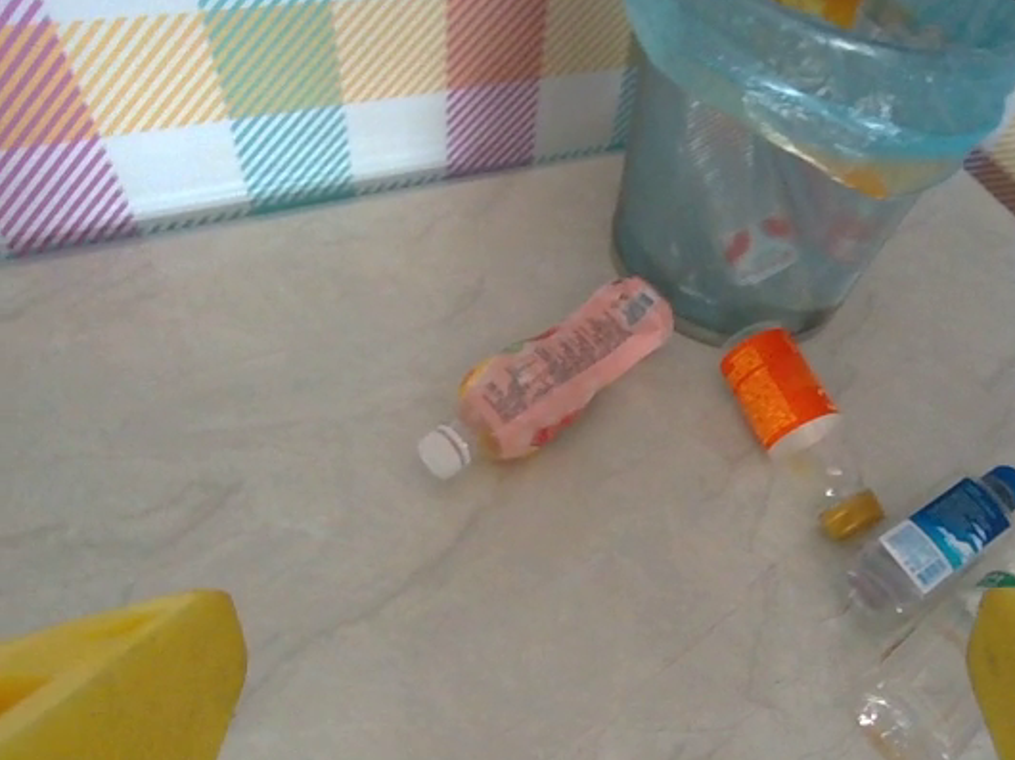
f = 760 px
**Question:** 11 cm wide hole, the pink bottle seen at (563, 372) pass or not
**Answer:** yes

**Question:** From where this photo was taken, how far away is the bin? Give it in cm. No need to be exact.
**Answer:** Roughly 50 cm.

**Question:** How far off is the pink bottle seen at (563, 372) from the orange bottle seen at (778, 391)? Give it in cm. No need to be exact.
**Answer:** That's roughly 15 cm.

